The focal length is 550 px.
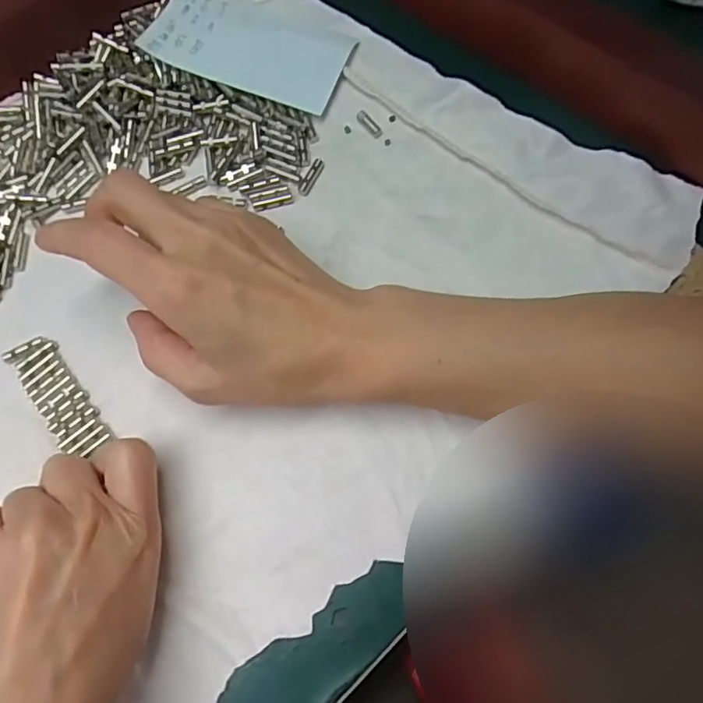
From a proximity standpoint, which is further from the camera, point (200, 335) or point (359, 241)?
point (359, 241)

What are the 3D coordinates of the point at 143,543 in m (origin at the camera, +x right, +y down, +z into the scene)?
(-0.077, 0.071, 0.201)

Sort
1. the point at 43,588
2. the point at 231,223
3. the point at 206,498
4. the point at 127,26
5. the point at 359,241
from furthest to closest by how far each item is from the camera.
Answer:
the point at 127,26, the point at 359,241, the point at 206,498, the point at 231,223, the point at 43,588

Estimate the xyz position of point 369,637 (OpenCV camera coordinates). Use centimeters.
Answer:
(0.7, 11.4, 21.7)

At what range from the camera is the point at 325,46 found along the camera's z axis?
0.960 feet

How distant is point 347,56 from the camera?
289 mm

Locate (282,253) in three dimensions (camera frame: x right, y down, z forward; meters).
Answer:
(-0.028, -0.040, 0.221)

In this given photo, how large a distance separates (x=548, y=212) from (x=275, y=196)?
5.24 inches

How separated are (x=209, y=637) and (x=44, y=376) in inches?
5.46

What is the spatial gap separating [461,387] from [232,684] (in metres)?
0.147

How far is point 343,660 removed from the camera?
215mm

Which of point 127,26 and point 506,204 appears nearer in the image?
point 506,204

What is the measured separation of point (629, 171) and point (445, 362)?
5.80 inches

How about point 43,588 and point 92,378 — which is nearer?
point 43,588

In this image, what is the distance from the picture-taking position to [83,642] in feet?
0.568

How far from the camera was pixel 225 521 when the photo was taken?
0.233m

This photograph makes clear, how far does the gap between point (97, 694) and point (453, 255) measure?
22.2 cm

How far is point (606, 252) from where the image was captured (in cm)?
25.3

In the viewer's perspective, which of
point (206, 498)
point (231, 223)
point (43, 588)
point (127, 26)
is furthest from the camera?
point (127, 26)

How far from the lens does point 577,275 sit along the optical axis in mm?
255

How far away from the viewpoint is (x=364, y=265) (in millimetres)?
261

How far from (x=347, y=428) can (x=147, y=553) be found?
0.306 ft

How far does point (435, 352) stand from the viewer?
20.4 cm
